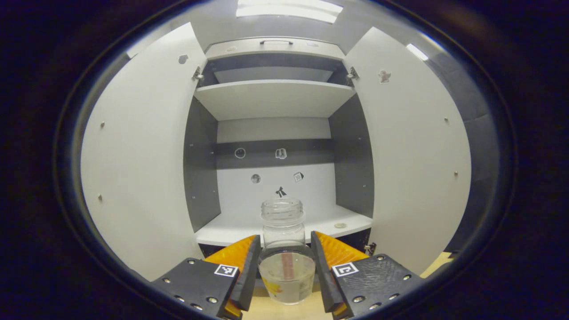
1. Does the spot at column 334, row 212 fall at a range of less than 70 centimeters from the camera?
yes
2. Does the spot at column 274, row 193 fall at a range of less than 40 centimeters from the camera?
no
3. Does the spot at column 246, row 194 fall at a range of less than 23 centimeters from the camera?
no
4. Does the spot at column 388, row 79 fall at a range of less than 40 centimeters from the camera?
yes
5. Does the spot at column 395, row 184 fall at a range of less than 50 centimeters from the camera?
yes
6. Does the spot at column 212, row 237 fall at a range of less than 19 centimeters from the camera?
no
